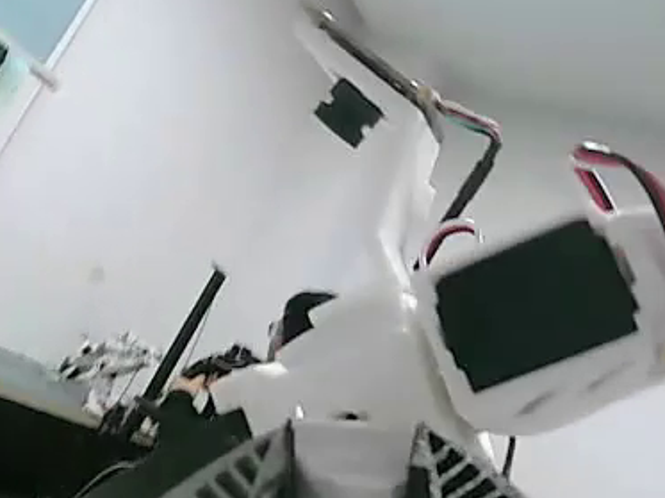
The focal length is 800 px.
Give me the range from the camera to the spot at pixel (66, 423). (Unit: metres)
Answer: About 2.11 m.
Is the separation between the spot at pixel (214, 136) and the camera under 2.1 m?
Answer: No.
How far back from the lens is the spot at pixel (626, 472)? (Unit: metres)
Answer: About 2.28 m.
Is the spot at pixel (555, 93) nearer to the camera than the spot at pixel (43, 273), or the other way round?
Answer: The spot at pixel (43, 273).
